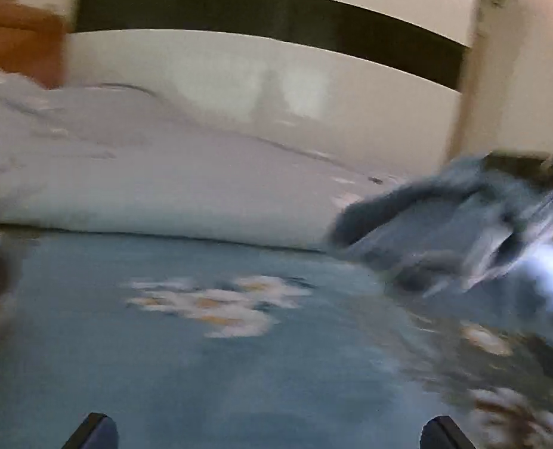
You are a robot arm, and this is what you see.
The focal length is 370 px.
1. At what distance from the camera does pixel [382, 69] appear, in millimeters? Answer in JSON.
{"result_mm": 1748}
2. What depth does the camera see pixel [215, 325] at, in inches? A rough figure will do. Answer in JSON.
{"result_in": 16}
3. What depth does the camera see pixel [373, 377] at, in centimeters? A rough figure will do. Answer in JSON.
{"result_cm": 35}
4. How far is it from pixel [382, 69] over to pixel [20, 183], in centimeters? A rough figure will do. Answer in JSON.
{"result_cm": 172}
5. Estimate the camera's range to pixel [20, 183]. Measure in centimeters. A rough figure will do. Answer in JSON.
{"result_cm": 56}
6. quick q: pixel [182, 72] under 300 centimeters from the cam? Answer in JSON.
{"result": true}
